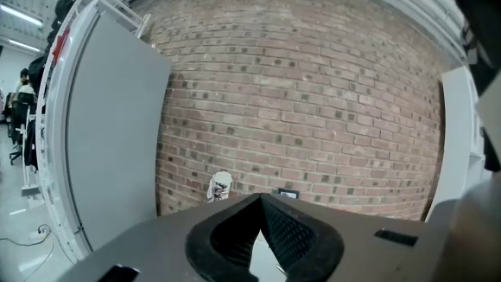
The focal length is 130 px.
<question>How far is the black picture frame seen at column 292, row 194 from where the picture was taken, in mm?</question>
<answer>618</answer>
